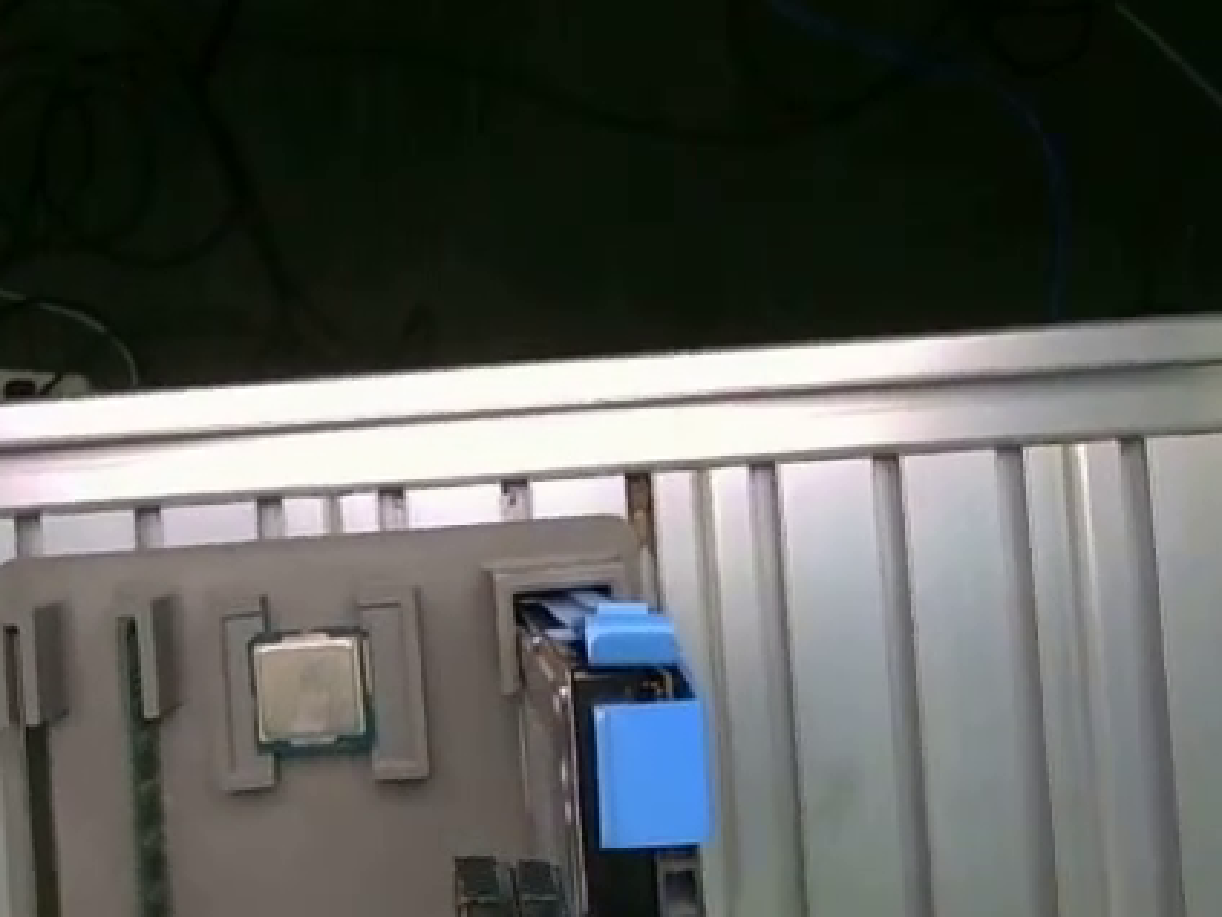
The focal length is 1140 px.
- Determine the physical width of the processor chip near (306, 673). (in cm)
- Approximately 3.4 cm.
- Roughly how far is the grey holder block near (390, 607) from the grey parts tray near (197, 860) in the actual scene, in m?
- Just about 0.102 m.
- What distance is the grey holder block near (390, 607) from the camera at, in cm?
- The camera is 35.1 cm from the grey holder block near (390, 607).
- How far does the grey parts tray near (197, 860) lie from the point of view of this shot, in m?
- Close to 0.359 m.
